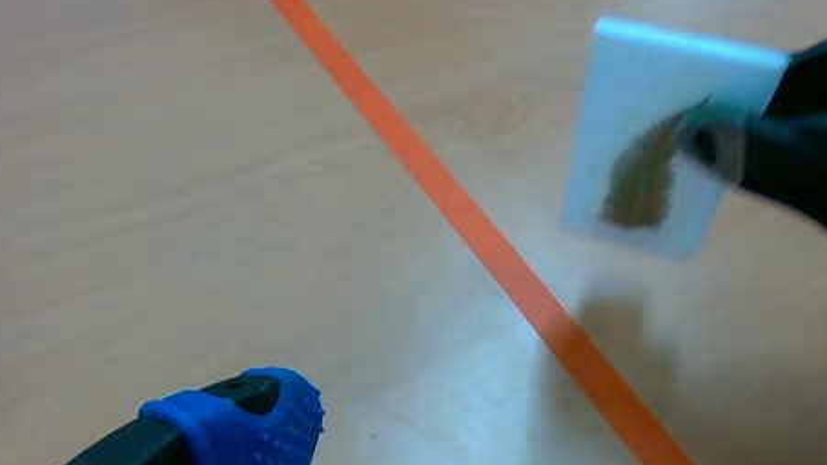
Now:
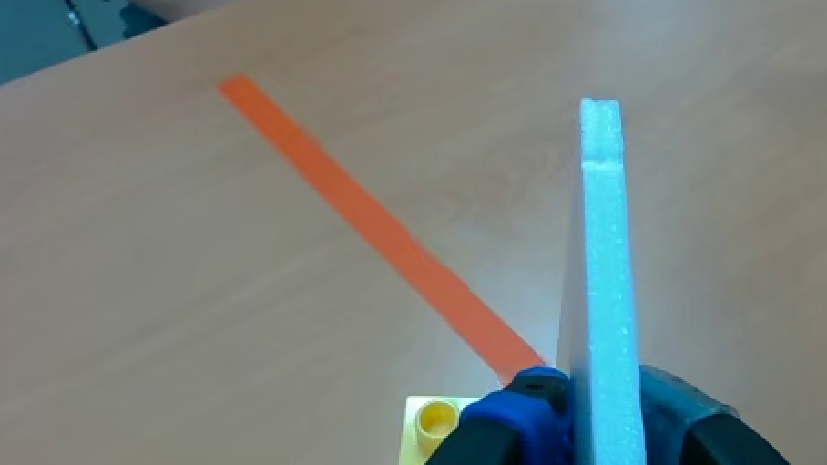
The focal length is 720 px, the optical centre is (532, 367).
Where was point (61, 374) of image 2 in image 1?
[109, 215]
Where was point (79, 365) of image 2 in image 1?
[125, 209]
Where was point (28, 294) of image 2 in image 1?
[82, 145]
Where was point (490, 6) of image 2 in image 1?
out of view
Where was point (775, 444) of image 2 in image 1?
[702, 346]
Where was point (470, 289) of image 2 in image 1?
[469, 194]
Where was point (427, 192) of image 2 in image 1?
[441, 110]
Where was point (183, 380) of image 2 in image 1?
[215, 233]
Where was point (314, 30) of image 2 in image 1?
out of view
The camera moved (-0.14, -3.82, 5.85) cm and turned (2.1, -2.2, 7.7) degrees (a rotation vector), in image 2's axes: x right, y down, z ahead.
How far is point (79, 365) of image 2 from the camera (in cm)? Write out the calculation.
Match in image 1: (125, 209)
Lens distortion: small
Without the rotation = (125, 209) rotated by (-2.1, 2.2, -7.7) degrees = (148, 292)
Disparity in y = 292 - 365 = -73 px
Pixels from centre = 292 - 367 = -75 px
Depth = (focal length * move down - pixels from centre * move ahead) / disparity = (720 * (-3.82) - (-75) * 5.85) / (-73) = (-2750.4 - (-438.75)) / (-73) = -2311.65 / (-73) = 31.7 cm
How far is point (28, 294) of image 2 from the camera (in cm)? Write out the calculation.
Match in image 1: (82, 145)
Lens distortion: small
Without the rotation = (82, 145) rotated by (-2.1, 2.2, -7.7) degrees = (100, 236)
Disparity in x = 100 - 28 = 72 px
Pixels from centre = 100 - 532 = -432 px
Depth = (focal length * move right - pixels from centre * move ahead) / disparity = (720 * (-0.14) - (-432) * 5.85) / 72 = (-100.8 - (-2527.2)) / 72 = 2426.4 / 72 = 33.7 cm
